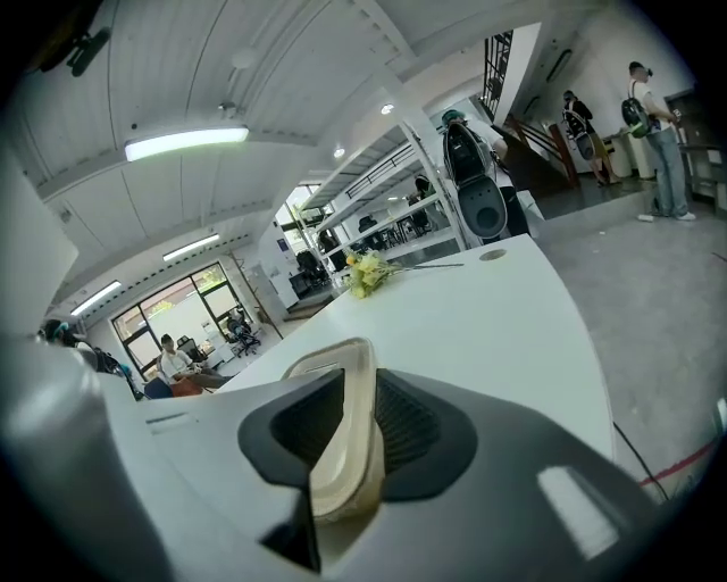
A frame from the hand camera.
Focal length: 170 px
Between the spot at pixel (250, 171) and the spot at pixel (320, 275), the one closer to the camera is the spot at pixel (250, 171).
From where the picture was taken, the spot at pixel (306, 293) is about 486 cm away.
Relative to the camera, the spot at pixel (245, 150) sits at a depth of 170 cm.
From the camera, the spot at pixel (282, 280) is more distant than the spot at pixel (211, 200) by 240 cm.
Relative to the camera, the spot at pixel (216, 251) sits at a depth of 367 cm.
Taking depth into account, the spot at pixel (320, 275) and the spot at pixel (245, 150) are 366 cm apart.
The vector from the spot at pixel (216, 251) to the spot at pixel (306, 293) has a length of 274 cm.
